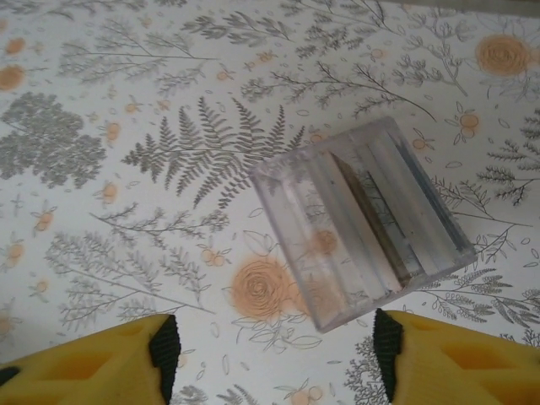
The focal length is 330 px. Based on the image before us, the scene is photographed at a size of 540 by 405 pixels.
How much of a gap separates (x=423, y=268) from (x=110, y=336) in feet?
0.521

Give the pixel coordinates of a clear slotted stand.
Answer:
(337, 278)

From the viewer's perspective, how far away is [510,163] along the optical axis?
9.46 inches

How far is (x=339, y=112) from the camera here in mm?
270

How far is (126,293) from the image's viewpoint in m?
0.255

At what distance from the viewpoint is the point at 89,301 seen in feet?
0.845

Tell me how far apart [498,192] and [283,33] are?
22.2 cm

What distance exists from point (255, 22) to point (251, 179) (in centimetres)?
15.6

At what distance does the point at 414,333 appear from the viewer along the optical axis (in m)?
0.074

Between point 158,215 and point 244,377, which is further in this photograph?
point 158,215

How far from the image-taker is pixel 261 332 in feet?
0.766

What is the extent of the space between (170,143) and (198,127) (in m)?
0.028

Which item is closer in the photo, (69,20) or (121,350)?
(121,350)

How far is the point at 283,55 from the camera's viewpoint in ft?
0.959

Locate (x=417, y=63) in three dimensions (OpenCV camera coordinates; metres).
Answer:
(0.121, -0.115, 0.272)

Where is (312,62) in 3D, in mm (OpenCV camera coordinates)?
(35, -122, 287)

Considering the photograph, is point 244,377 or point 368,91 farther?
point 368,91

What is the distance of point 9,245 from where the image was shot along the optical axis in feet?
0.922
